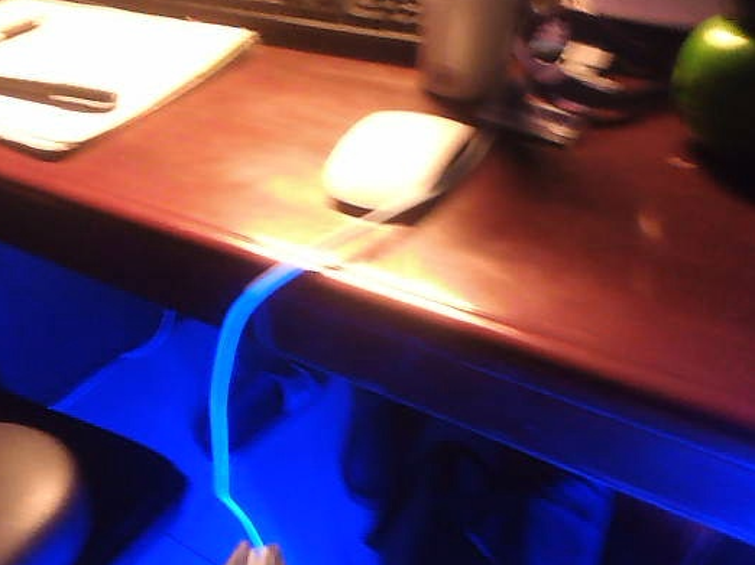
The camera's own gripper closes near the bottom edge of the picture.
[request] Quick one: is the green apple near (x=722, y=74) leftward of the tool tip? Yes or no?
[reply] No
[request] What is the forward (approach-axis) distance from the jaw tips to the green apple near (x=722, y=74)? Report lengths in centimetres. Use a full sentence.
[reply] The gripper's remaining advance to be level with the green apple near (x=722, y=74) is 29.9 cm.
